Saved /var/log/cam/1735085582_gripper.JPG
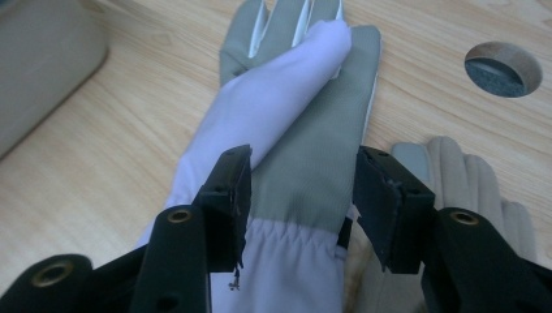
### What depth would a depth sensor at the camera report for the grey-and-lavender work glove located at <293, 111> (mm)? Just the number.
155

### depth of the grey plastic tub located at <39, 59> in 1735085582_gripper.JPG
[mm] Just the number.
187

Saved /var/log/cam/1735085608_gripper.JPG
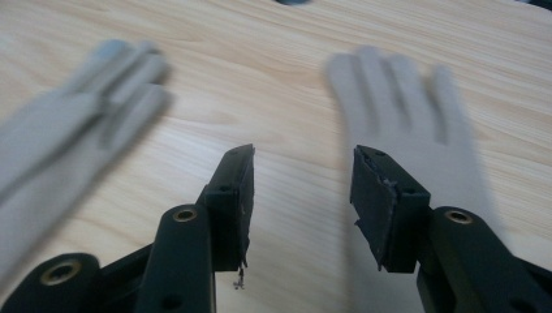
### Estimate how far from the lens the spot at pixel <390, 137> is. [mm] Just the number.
174

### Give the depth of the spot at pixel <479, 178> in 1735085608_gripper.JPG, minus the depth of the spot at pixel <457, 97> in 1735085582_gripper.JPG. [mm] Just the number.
-34

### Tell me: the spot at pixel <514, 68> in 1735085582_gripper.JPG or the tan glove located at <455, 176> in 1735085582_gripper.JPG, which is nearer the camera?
tan glove located at <455, 176> in 1735085582_gripper.JPG

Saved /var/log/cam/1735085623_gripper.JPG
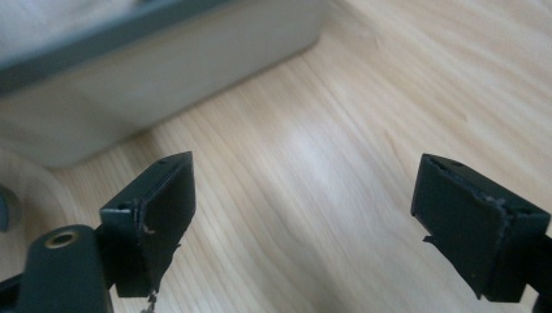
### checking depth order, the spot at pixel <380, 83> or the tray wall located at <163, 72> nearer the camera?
tray wall located at <163, 72>

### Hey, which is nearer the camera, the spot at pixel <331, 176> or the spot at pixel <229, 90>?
spot at pixel <331, 176>

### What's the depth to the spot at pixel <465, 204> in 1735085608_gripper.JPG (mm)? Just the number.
155

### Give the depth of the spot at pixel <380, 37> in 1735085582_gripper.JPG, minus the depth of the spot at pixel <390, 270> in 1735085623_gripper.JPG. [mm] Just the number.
41

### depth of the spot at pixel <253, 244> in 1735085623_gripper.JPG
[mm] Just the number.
169

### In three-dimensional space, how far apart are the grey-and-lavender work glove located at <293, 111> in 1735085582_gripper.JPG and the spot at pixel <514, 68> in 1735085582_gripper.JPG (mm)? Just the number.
180

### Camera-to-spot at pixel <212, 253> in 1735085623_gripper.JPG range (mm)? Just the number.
167

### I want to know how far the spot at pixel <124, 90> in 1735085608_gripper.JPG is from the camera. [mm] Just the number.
200

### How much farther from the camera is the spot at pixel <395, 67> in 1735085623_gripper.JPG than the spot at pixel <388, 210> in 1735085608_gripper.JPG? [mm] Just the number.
161

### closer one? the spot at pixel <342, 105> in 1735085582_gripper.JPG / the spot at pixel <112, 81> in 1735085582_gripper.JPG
spot at pixel <342, 105> in 1735085582_gripper.JPG

